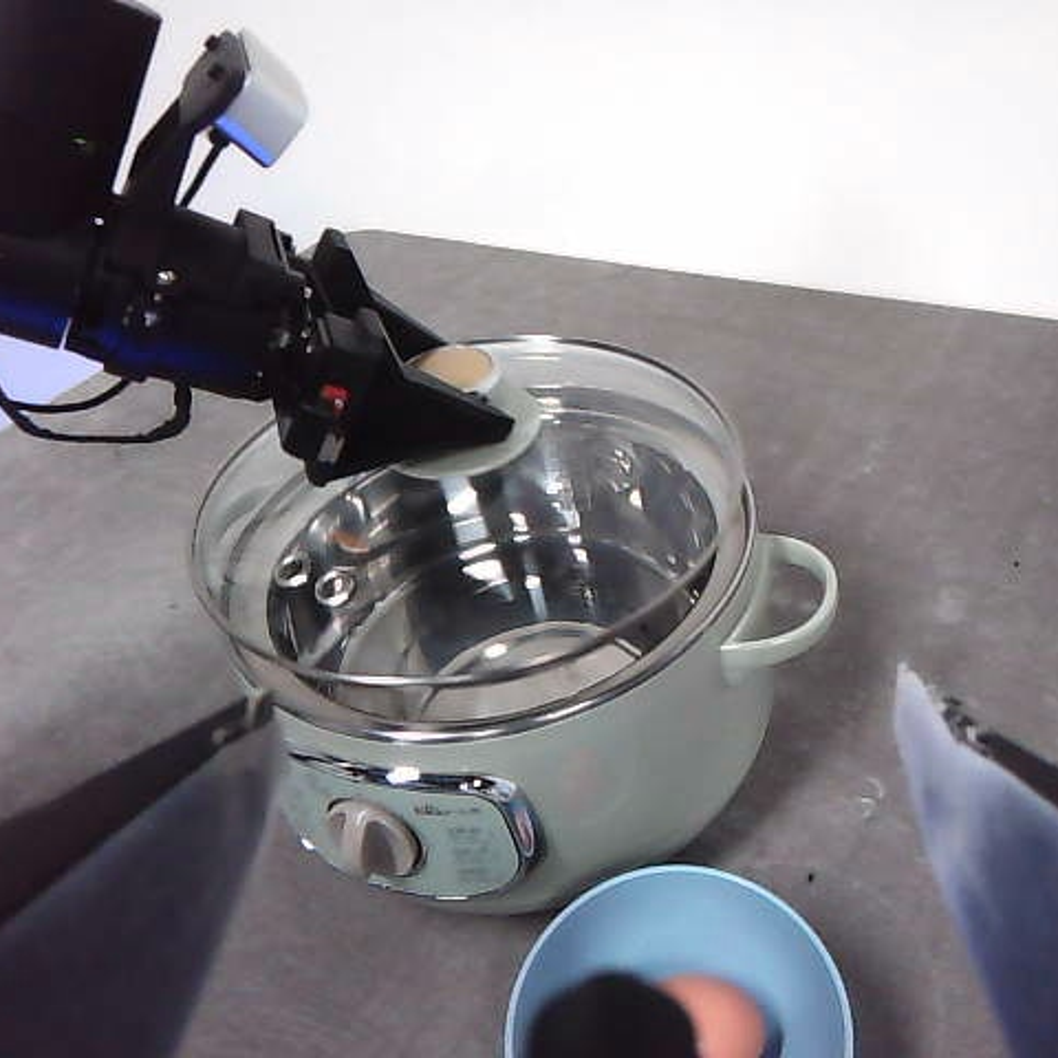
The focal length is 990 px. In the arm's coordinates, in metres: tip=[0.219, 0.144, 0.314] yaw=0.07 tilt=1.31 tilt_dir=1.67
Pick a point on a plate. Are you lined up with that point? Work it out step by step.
Plate: pixel (600, 937)
Where the gripper would land if lowered straight down: below the picture
Error right in the picture: about -0.020 m
Error up in the picture: about 0.128 m
Picture right, in the arm's axes = (cos(yaw), sin(yaw)) = (cos(0.07), sin(0.07)) = (0.998, 0.070)
Picture up, in the arm's axes = (-sin(yaw), cos(yaw)) = (-0.070, 0.998)
Move = error right * picture right + error up * picture up = -0.020 * (0.998, 0.070) + 0.128 * (-0.070, 0.998) = (-0.029, 0.126) m
New position = tip + move = (0.219, 0.144) + (-0.029, 0.126) = (0.190, 0.270) m
Distance to move = sqrt((-0.029)^2 + 0.126^2) = 0.129 m
Lined up (within 0.02 m)? 0.129 >= 0.02, so no
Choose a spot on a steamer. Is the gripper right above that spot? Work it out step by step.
Steamer: pixel (646, 772)
Where the gripper would land if lowered straight down: below the picture
Error right in the picture: about 0.001 m
Error up in the picture: about 0.164 m
Picture right, in the arm's axes = (cos(yaw), sin(yaw)) = (cos(0.07), sin(0.07)) = (0.998, 0.070)
Picture up, in the arm's axes = (-sin(yaw), cos(yaw)) = (-0.070, 0.998)
Move = error right * picture right + error up * picture up = 0.001 * (0.998, 0.070) + 0.164 * (-0.070, 0.998) = (-0.010, 0.164) m
New position = tip + move = (0.219, 0.144) + (-0.010, 0.164) = (0.209, 0.308) m
Distance to move = sqrt((-0.010)^2 + 0.164^2) = 0.164 m
Lined up (within 0.02 m)? 0.164 >= 0.02, so no
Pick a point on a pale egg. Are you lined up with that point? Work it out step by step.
Pale egg: pixel (717, 1017)
Where the gripper would land if lowered straight down: below the picture
Error right in the picture: about 0.024 m
Error up in the picture: about 0.107 m
Picture right, in the arm's axes = (cos(yaw), sin(yaw)) = (cos(0.07), sin(0.07)) = (0.998, 0.070)
Picture up, in the arm's axes = (-sin(yaw), cos(yaw)) = (-0.070, 0.998)
Move = error right * picture right + error up * picture up = 0.024 * (0.998, 0.070) + 0.107 * (-0.070, 0.998) = (0.016, 0.108) m
New position = tip + move = (0.219, 0.144) + (0.016, 0.108) = (0.235, 0.252) m
Distance to move = sqrt(0.016^2 + 0.108^2) = 0.109 m
Lined up (within 0.02 m)? 0.109 >= 0.02, so no
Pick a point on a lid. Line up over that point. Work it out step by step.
Lid: pixel (534, 497)
Where the gripper would land if lowered straight down: below the picture
Error right in the picture: about -0.051 m
Error up in the picture: about 0.336 m
Picture right, in the arm's axes = (cos(yaw), sin(yaw)) = (cos(0.07), sin(0.07)) = (0.998, 0.070)
Picture up, in the arm's axes = (-sin(yaw), cos(yaw)) = (-0.070, 0.998)
Move = error right * picture right + error up * picture up = -0.051 * (0.998, 0.070) + 0.336 * (-0.070, 0.998) = (-0.074, 0.332) m
New position = tip + move = (0.219, 0.144) + (-0.074, 0.332) = (0.145, 0.476) m
Distance to move = sqrt((-0.074)^2 + 0.332^2) = 0.340 m
Lined up already (within 0.02 m)? 0.340 >= 0.02, so no
